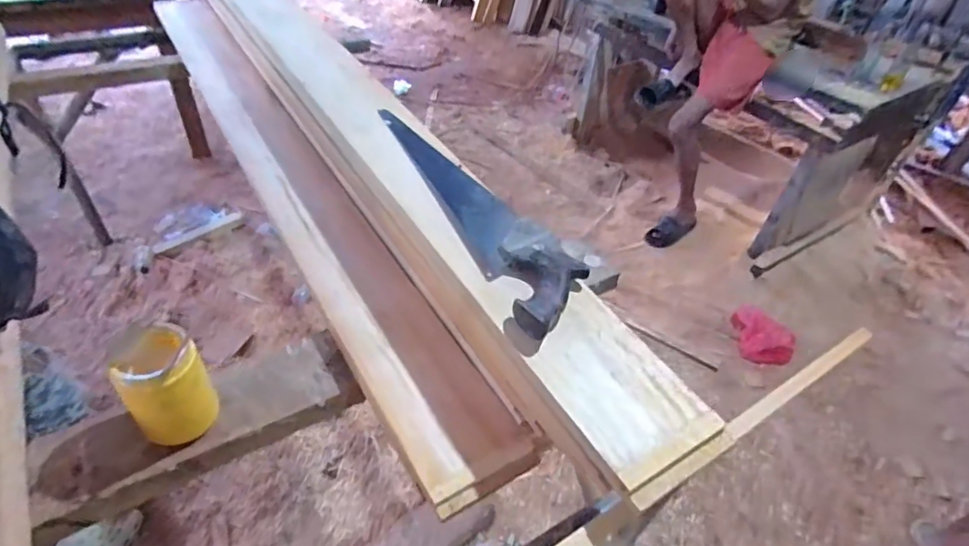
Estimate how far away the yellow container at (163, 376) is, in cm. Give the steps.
Endpoints: (134, 333), (193, 441)
Real size ≈ 15.4 cm
Size in the image = √((193 − 134)² + (441 − 333)²) = 123 px
Focal length ≈ 530 px
Depth = focal length × real size / size in the image = 530 × 15.4 / 123 = 66.4 cm
